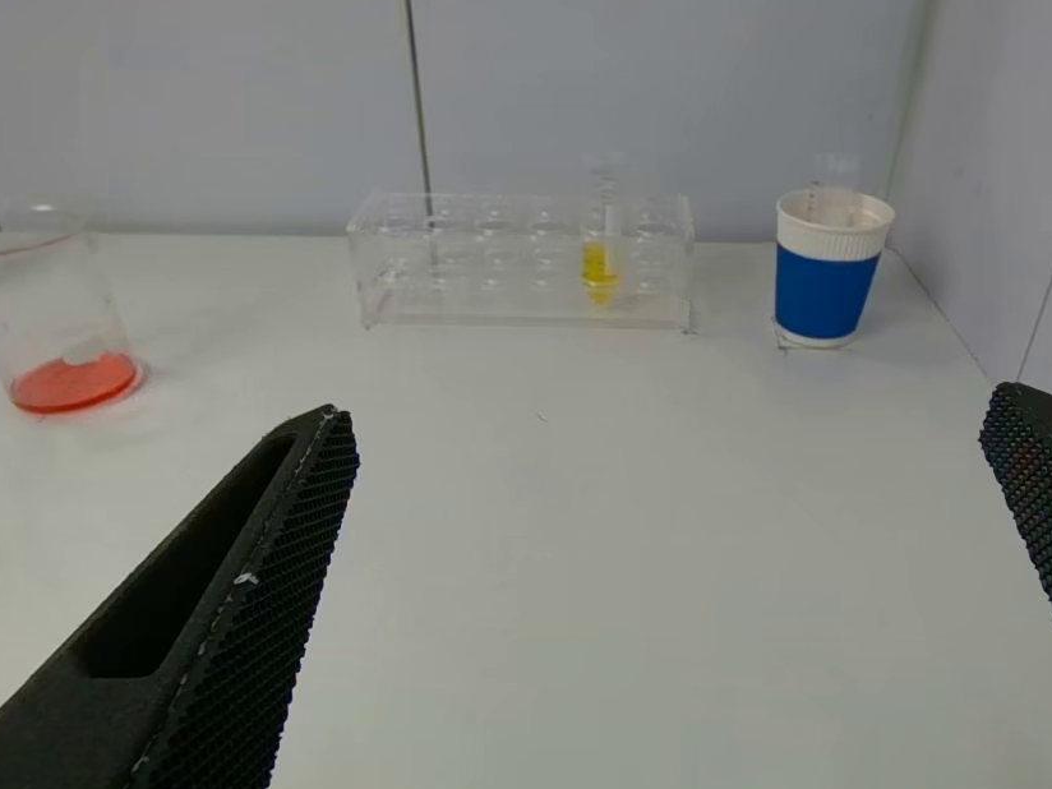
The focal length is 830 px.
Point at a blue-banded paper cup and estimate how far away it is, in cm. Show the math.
Pixel: (829, 239)
Opposite edges: (830, 348), (836, 191)
Apparent size = √((836 - 830)² + (348 - 191)²) = 157 px
True size ≈ 10.8 cm
Depth = focal length × true size / apparent size = 830 × 10.8 / 157 = 57.1 cm
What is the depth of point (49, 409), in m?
0.50
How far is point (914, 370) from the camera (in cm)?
55.8
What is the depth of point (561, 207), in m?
0.74
